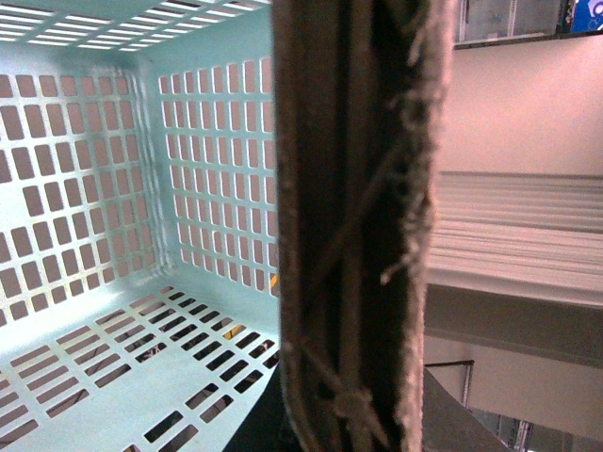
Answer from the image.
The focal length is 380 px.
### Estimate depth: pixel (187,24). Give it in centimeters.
Roughly 24.0 cm from the viewpoint.

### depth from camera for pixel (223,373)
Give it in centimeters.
I'd estimate 27.6 cm.

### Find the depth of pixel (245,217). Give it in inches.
Somewhere near 12.0 in.

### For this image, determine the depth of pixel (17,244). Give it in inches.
The depth is 10.6 in.

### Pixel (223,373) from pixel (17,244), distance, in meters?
roughly 0.176 m

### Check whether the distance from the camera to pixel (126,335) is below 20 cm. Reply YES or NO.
NO

